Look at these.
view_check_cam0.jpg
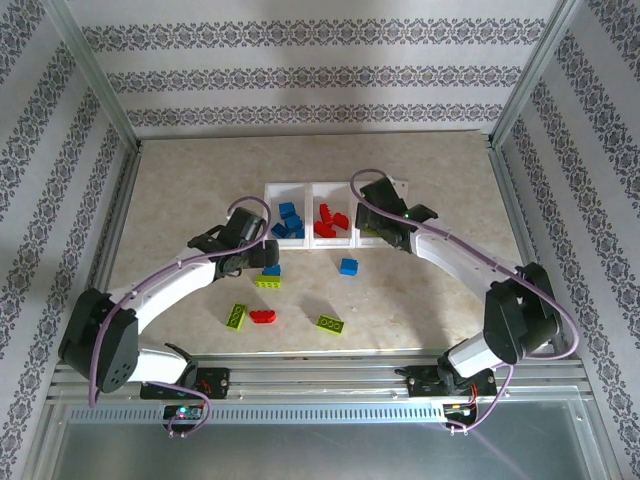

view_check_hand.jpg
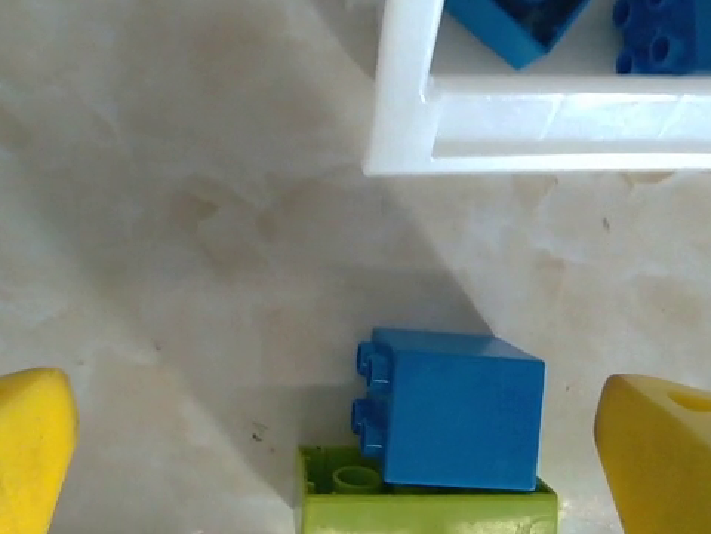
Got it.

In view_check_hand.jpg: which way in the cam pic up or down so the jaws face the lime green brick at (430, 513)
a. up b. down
b
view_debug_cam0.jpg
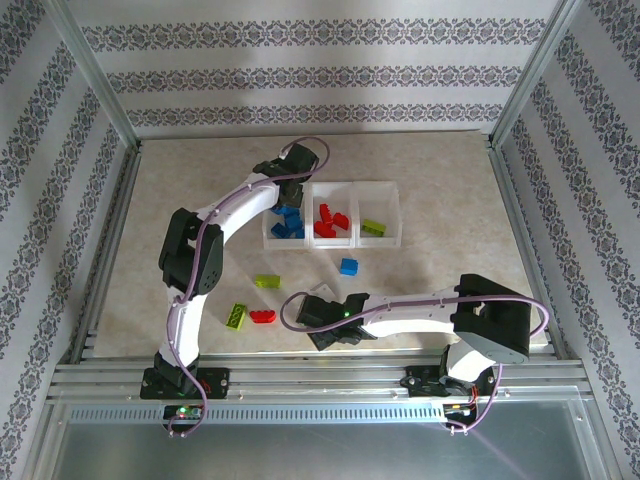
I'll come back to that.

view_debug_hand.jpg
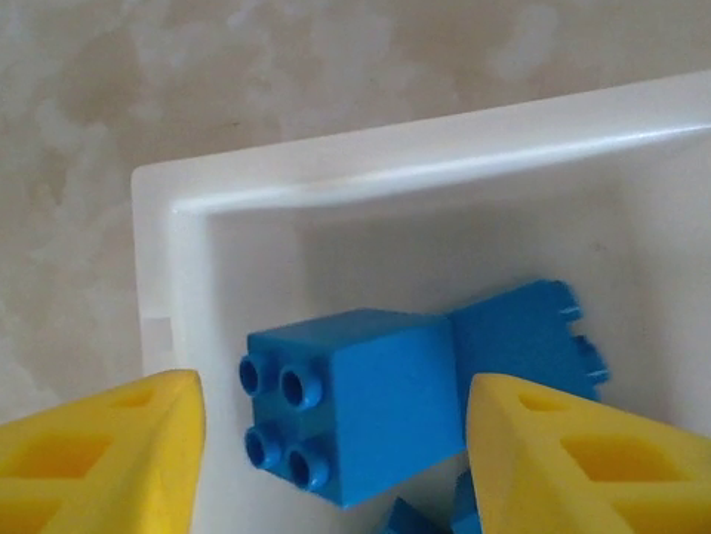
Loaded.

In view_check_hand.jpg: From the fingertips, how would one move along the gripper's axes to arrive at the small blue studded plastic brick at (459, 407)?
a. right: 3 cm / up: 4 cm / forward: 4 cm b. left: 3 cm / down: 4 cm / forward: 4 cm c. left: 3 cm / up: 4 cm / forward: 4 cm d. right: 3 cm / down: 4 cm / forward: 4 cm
d
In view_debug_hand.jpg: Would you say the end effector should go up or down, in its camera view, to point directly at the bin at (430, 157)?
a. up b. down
a
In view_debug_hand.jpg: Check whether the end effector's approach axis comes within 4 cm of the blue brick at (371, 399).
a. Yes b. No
a
